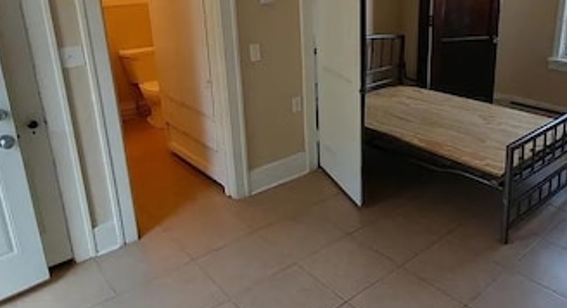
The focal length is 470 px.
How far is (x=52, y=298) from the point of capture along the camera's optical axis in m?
2.67

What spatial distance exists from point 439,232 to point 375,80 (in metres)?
2.20

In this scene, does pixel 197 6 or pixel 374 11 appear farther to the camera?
pixel 374 11

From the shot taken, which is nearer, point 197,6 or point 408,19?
point 197,6

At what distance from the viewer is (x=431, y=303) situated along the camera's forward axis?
239cm

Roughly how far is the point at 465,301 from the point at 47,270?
2.21 m

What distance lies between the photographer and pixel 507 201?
2687 millimetres

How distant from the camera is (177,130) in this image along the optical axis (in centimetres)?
414

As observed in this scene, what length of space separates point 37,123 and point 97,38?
54 cm

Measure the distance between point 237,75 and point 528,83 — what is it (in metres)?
3.36

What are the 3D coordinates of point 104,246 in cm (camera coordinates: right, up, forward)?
(-105, -54, 300)

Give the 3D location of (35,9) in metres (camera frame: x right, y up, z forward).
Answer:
(-1.22, 0.72, 2.40)

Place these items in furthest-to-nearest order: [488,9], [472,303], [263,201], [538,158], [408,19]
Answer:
[408,19], [488,9], [263,201], [538,158], [472,303]

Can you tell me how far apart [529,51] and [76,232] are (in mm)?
4446

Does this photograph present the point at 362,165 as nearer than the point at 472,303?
No

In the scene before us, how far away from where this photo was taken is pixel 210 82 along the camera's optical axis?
3.34 metres

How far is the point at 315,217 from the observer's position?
324 cm

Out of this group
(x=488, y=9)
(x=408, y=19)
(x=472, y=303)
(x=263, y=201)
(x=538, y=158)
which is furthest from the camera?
(x=408, y=19)

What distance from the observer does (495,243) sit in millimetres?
2806

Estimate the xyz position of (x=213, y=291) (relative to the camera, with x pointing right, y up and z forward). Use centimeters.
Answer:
(-35, -71, 262)

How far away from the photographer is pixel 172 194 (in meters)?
3.66

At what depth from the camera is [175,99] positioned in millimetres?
3973

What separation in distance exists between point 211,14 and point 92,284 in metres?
1.73
